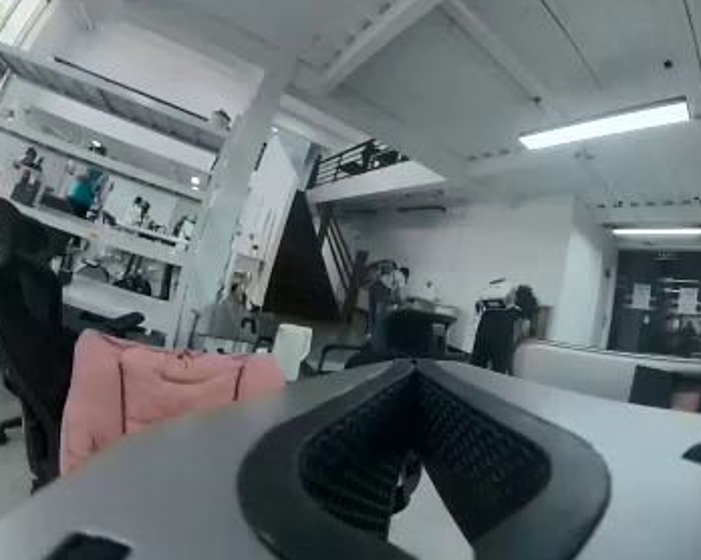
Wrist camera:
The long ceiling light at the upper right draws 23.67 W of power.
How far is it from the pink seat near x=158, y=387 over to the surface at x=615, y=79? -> 9.5 ft.
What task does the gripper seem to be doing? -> Unclear; it isn't holding anything
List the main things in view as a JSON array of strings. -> ["black gripper fingers", "grey table surface", "pink padded fabric item", "black office chair", "staircase", "people in the background", "dark doorway"]
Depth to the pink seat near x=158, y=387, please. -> 2.8 ft.
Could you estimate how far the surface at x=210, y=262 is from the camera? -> 7.5 ft.
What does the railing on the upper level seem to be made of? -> Dark metal
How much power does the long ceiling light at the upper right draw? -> 23.67 W
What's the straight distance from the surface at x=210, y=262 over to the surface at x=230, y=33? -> 6.3 ft.
